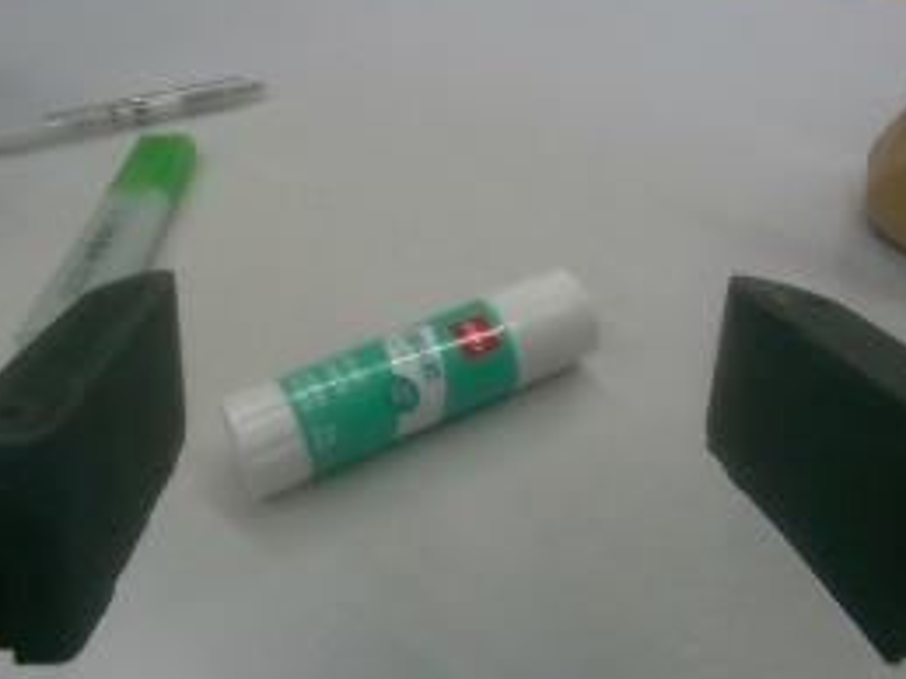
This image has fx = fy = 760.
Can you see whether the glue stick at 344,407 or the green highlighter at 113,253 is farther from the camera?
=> The farther one is the green highlighter.
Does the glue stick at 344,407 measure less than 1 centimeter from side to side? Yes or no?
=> No.
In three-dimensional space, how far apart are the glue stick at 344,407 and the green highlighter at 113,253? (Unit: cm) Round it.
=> ~11 centimeters
